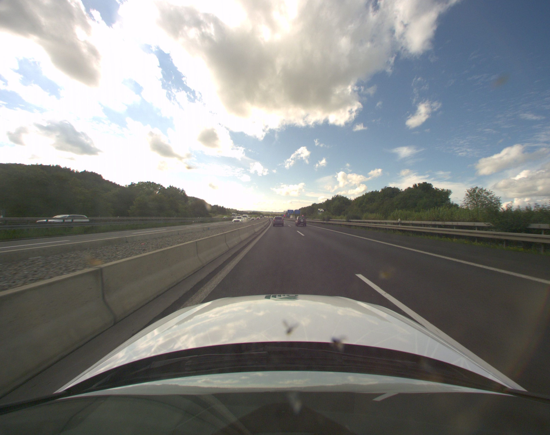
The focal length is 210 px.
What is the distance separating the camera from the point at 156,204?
6830 centimetres

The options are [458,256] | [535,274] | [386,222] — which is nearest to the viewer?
[535,274]

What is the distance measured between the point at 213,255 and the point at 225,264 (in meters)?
1.22

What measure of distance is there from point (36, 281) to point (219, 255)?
556cm

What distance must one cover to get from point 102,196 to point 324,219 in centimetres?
4985

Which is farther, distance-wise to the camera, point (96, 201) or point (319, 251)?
point (96, 201)

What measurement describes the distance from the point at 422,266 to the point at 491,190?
6883 cm

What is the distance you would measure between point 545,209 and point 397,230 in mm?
10845

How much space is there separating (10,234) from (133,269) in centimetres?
2046

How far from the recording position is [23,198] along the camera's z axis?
3698cm

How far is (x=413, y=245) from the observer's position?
33.6 ft

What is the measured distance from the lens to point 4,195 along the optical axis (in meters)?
32.4

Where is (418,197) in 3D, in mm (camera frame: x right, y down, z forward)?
(39411, -5214, 57970)

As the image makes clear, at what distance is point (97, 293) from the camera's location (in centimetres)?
296

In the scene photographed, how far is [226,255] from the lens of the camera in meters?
8.71

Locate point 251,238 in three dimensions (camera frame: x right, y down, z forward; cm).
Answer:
(-207, 167, 1560)

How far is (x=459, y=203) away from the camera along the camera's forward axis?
54.3 metres

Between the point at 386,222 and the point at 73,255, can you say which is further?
the point at 386,222

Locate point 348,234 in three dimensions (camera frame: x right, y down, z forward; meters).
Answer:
(5.76, 1.51, 16.97)

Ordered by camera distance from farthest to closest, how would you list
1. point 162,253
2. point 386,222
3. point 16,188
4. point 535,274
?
1. point 16,188
2. point 386,222
3. point 535,274
4. point 162,253

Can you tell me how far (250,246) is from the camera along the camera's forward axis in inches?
438

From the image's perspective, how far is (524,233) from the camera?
8452mm

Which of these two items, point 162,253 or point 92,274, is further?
point 162,253
